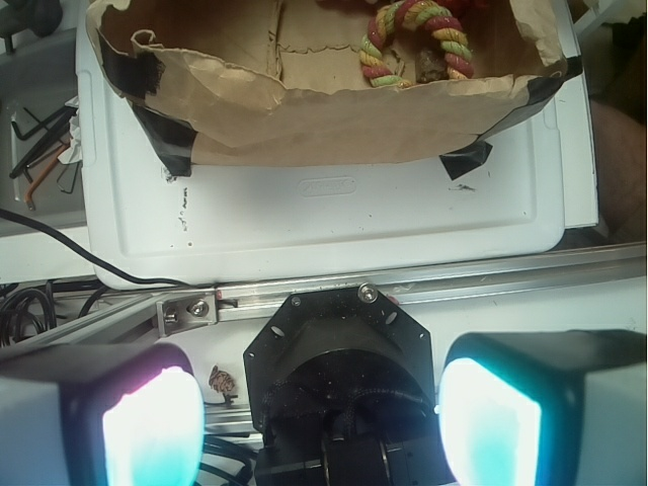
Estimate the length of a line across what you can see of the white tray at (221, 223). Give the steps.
Actual size ≈ 44.7 cm
Edges: (83, 144), (563, 225)
Size in pixels = √((563 − 83)² + (225 − 144)²) = 487 px
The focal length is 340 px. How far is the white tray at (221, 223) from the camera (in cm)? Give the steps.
Distance = focal length × actual size ÷ size in pixels = 340 × 44.7 ÷ 487 = 31.2 cm
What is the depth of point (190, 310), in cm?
29.7
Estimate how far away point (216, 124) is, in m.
0.178
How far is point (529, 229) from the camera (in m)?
0.291
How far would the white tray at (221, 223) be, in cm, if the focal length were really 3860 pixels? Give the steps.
Distance = focal length × actual size ÷ size in pixels = 3860 × 44.7 ÷ 487 = 354.3 cm
